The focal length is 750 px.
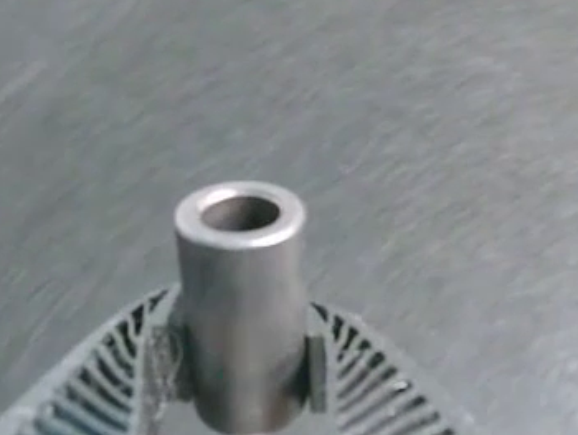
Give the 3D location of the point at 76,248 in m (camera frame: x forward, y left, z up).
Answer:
(0.254, 0.072, -0.011)

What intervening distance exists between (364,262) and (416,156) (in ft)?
0.17

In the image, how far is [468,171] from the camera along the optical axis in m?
0.28

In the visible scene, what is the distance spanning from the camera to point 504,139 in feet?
0.95

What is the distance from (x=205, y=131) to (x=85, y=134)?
0.148ft

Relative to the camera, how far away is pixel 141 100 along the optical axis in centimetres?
28.9

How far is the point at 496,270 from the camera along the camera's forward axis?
0.26 metres

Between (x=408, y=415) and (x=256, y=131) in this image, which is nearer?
(x=408, y=415)

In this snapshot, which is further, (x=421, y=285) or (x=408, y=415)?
(x=421, y=285)

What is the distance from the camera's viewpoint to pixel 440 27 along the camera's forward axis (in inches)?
12.57

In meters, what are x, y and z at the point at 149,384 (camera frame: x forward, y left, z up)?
(0.107, 0.020, -0.024)

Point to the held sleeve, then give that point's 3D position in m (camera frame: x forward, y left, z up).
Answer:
(236, 277), at (0.108, 0.008, -0.009)

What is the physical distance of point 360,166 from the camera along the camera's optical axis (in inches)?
11.00

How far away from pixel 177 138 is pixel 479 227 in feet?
0.38

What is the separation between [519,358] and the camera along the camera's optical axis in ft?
0.81

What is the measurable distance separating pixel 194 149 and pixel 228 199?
6.35 inches

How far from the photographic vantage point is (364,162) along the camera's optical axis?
0.920 feet
